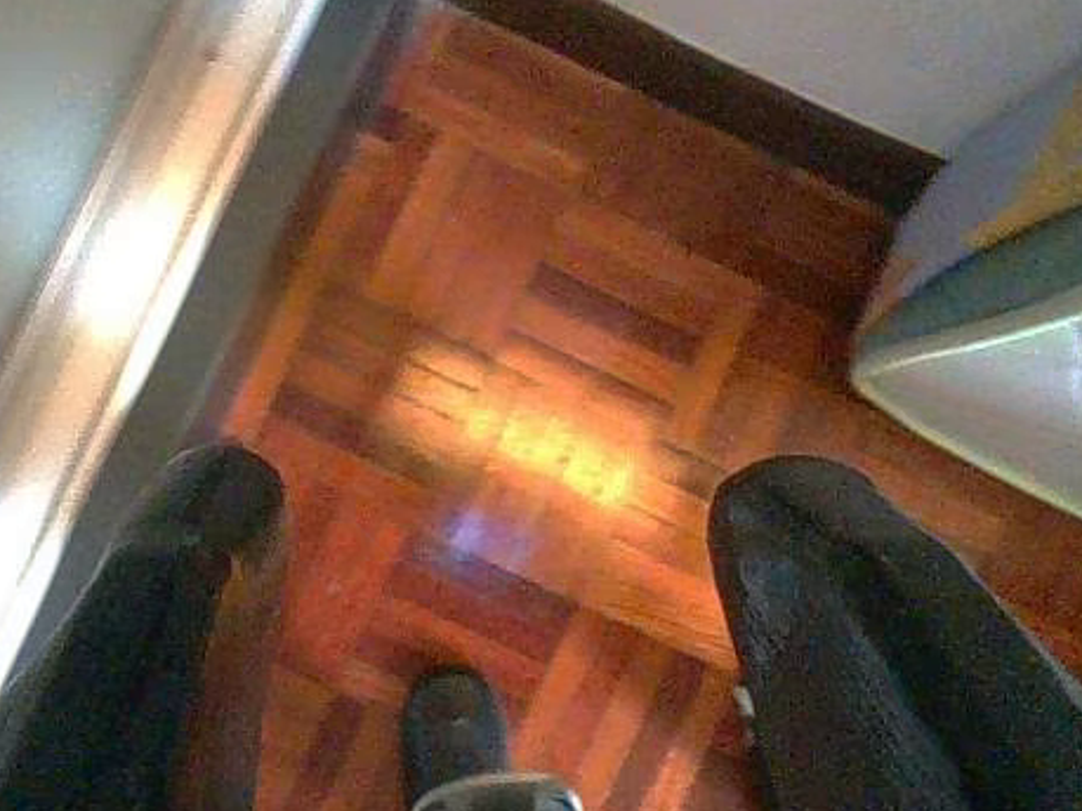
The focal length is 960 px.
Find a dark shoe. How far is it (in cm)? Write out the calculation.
Pixel: (456, 736)
Edge pixels: (402, 740), (505, 729)
Span in the image = √((505 − 402)² + (740 − 729)²) = 104 px
True span ≈ 6.8 cm
Depth = focal length × true span ÷ span in the image = 960 × 6.8 ÷ 104 = 62.8 cm
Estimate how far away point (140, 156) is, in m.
0.545
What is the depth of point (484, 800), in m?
0.321
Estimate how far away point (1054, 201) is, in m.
0.402
